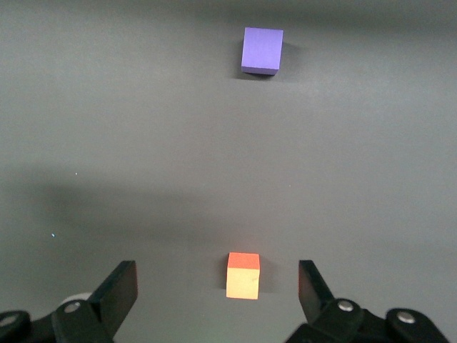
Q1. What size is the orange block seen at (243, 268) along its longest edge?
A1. 84 mm

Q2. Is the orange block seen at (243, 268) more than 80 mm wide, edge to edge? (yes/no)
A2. no

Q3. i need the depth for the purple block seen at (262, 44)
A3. 432 mm

